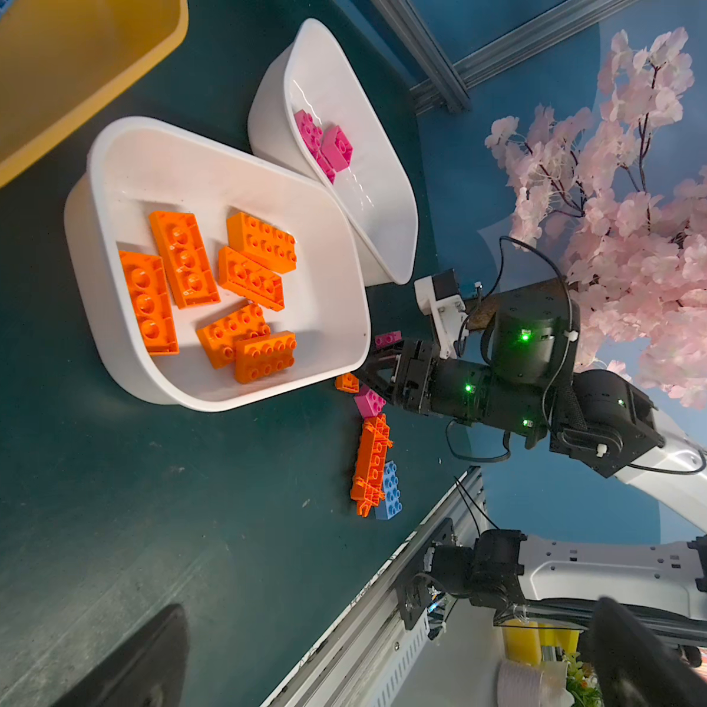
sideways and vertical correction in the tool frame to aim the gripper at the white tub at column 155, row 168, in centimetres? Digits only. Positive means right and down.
(-15.1, -9.3)
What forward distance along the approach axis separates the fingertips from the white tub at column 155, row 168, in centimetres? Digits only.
23.3
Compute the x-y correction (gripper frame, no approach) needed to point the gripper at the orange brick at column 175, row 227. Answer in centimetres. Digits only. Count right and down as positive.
(-15.2, -5.8)
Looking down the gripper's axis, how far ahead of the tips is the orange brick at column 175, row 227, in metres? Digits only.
0.244
